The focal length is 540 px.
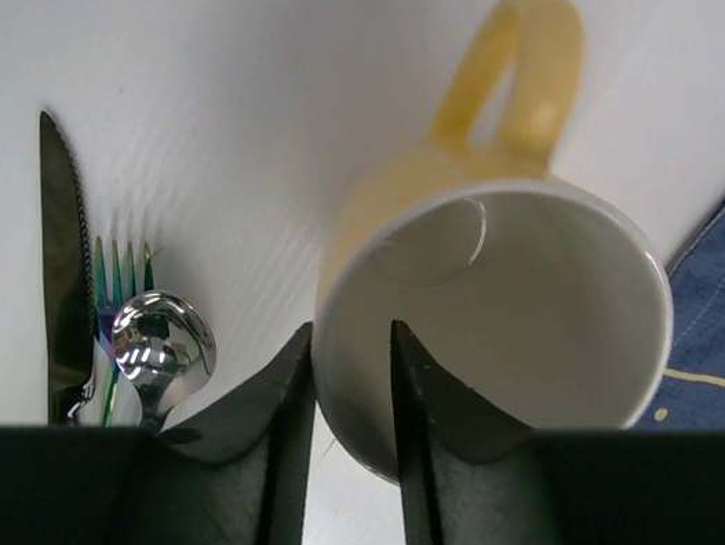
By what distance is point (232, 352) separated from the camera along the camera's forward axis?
0.744 feet

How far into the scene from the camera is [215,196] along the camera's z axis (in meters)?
0.202

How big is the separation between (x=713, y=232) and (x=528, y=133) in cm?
8.7

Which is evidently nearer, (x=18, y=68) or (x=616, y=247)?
(x=616, y=247)

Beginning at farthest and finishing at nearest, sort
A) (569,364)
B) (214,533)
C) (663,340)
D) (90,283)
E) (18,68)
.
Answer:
1. (90,283)
2. (18,68)
3. (569,364)
4. (663,340)
5. (214,533)

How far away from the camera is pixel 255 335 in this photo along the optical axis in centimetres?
22.4

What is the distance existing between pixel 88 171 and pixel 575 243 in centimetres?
16.8

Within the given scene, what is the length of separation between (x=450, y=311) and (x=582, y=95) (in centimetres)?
9.3

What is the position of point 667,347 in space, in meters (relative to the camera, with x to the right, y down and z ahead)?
(0.067, 0.016, 0.118)

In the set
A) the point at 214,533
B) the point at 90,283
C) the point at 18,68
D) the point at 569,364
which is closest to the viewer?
the point at 214,533

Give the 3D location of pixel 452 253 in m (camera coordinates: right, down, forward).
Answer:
(0.032, -0.007, 0.194)

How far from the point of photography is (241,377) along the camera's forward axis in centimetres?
23.1

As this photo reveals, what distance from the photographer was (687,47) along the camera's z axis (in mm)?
192

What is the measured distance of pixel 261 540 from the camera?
0.213ft

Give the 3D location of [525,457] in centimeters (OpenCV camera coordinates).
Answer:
(1.2, 1.3, 3.9)

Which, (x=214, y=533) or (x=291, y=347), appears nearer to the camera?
(x=214, y=533)

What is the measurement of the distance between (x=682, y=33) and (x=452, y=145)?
0.090 m

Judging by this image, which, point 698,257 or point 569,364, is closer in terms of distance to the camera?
point 569,364

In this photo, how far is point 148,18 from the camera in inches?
7.04

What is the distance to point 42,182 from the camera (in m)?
0.194

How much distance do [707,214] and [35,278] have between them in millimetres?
269

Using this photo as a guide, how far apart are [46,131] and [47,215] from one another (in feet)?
0.101

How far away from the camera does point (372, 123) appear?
0.195m
